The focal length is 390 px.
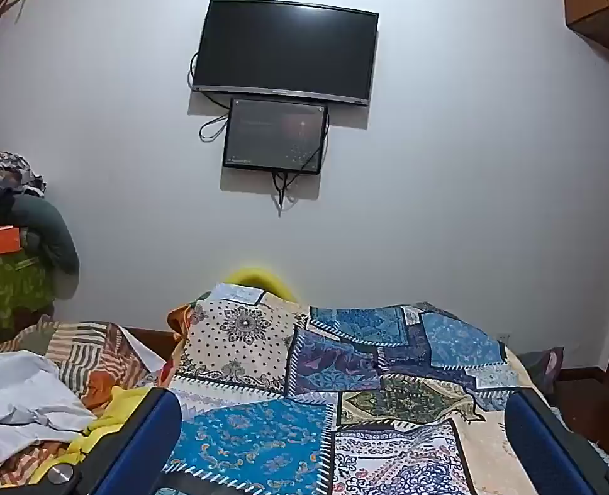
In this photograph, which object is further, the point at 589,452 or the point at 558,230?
the point at 558,230

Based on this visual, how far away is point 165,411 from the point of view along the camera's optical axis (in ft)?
0.33

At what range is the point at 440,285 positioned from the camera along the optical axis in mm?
1699

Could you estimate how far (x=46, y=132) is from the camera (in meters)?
1.50

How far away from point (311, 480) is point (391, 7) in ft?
5.87

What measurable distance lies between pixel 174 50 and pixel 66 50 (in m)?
0.61

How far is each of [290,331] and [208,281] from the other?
3.008 feet

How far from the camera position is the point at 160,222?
160.1 centimetres

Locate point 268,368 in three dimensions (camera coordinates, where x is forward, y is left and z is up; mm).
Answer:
(725, 73, -234)

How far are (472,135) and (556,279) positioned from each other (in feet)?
2.92

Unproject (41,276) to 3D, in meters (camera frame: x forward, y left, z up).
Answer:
(1.443, 1.189, -0.098)

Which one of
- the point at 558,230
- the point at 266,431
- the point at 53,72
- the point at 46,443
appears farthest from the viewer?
the point at 558,230

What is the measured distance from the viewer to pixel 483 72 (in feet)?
5.06

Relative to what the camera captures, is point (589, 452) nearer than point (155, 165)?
Yes

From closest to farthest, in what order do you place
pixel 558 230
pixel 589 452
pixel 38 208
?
pixel 589 452
pixel 38 208
pixel 558 230

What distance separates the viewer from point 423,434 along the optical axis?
0.45 meters

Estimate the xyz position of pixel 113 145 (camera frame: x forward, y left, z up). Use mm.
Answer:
(1537, 854, 464)

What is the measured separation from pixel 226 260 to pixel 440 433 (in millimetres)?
1328

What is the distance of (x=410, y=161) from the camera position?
160.0cm

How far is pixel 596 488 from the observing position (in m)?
0.05

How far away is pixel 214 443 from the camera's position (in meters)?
0.42

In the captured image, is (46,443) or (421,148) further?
(421,148)

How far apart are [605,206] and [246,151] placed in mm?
1888
